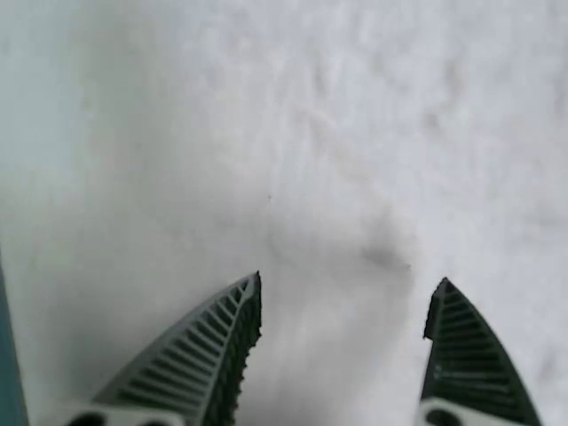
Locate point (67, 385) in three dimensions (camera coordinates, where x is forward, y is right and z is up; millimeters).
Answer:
(166, -90, -71)

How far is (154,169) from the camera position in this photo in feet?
0.502

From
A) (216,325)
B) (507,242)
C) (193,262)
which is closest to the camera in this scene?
(216,325)

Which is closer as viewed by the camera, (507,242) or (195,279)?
(507,242)

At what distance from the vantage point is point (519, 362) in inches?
4.98

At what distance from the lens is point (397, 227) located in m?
0.133

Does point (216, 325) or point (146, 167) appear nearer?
point (216, 325)

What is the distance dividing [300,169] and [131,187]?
0.219ft

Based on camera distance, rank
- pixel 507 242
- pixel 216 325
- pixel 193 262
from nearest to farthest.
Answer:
pixel 216 325
pixel 507 242
pixel 193 262

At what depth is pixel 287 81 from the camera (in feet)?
0.460

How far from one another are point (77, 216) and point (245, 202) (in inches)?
2.79

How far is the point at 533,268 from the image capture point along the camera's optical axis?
0.408 ft

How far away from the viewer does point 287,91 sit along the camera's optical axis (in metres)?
0.140

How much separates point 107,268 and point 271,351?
0.072 metres

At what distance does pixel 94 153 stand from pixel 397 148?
0.115m

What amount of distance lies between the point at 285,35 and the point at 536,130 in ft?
0.284

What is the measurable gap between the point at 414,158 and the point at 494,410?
0.079 metres

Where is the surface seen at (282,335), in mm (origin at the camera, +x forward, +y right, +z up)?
(144, -1, -43)

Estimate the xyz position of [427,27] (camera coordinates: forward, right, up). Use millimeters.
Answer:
(129, 46, 60)

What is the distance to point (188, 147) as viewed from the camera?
15.0 centimetres

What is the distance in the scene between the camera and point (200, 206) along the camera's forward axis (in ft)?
0.490

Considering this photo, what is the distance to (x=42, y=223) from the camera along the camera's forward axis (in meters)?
0.165

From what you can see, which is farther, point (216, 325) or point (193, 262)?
point (193, 262)
